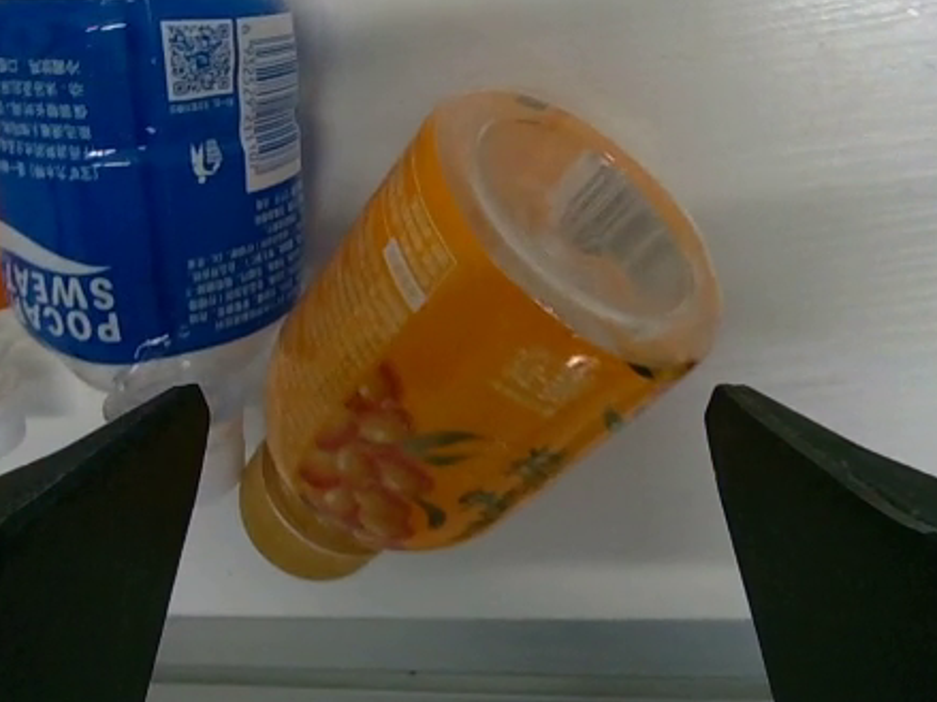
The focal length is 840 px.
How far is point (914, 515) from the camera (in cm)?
8.5
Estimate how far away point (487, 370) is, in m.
0.128
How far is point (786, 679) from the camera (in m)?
0.115
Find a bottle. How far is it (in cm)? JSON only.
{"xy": [519, 291], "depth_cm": 12.2}
